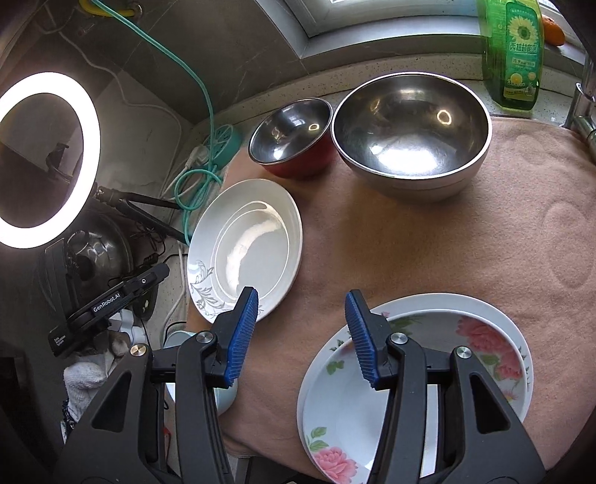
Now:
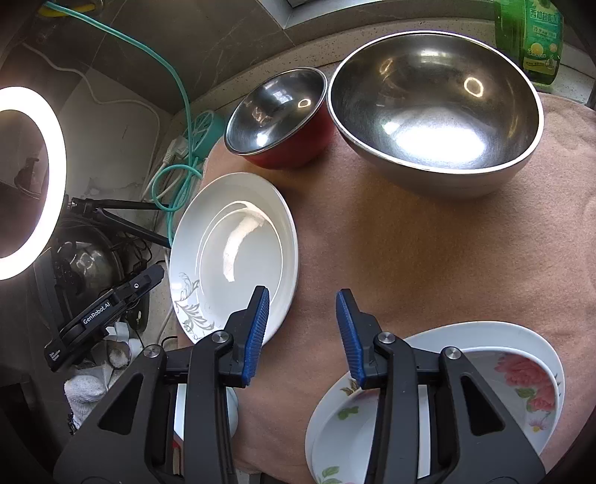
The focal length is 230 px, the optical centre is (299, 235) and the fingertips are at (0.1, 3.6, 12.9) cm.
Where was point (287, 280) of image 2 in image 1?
[291, 267]
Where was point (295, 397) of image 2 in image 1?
[291, 366]
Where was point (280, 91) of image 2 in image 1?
[295, 116]
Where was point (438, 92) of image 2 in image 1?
[416, 122]
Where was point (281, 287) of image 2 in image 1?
[286, 270]
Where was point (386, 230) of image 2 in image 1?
[371, 227]
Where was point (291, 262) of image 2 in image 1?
[296, 252]
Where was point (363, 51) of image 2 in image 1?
[361, 89]
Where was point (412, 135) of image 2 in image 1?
[393, 154]
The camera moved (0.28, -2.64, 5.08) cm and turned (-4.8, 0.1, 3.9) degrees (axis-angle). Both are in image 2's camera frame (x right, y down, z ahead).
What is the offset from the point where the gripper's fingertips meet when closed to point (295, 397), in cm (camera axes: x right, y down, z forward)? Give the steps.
In image 1: (291, 366)
Lens distortion: too large to triangulate
Estimated depth ≈ 16.3 cm
Right of the camera ≈ -0.3 cm
Down from the camera ≈ 14.1 cm
From the fingertips = (right, down, depth) - fingertips = (-0.3, 14.1, 16.3) - (0.1, 3.6, 12.9) = (-0.4, 10.5, 3.4) cm
Is that point where the fingertips would close? no
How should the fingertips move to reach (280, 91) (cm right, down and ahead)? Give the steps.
In image 1: (295, 116)
Lens distortion: too large to triangulate
Estimated depth ≈ 20.6 cm
Right of the camera ≈ -2.0 cm
Down from the camera ≈ -15.0 cm
From the fingertips = (right, down, depth) - fingertips = (-2.0, -15.0, 20.6) - (0.1, 3.6, 12.9) = (-2.1, -18.6, 7.7) cm
Is that point where the fingertips would close? no
